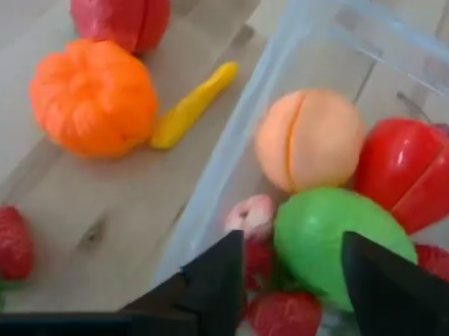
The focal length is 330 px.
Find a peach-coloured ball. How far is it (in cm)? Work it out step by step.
Pixel: (312, 127)
Edge pixels: (256, 147), (364, 130)
Size in pixels = √((364 − 256)² + (147 − 130)²) = 109 px
Real size ≈ 5.2 cm
Distance from the camera = focal length × real size ÷ size in pixels = 330 × 5.2 ÷ 109 = 15.7 cm
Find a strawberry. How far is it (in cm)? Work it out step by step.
Pixel: (284, 315)
Edge pixels: (253, 329), (317, 329)
Size in pixels = 317 − 253 = 64 px
Real size ≈ 2.7 cm
Distance from the camera = focal length × real size ÷ size in pixels = 330 × 2.7 ÷ 64 = 13.9 cm
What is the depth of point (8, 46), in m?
0.17
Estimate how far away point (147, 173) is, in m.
0.17
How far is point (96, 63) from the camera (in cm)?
13.9
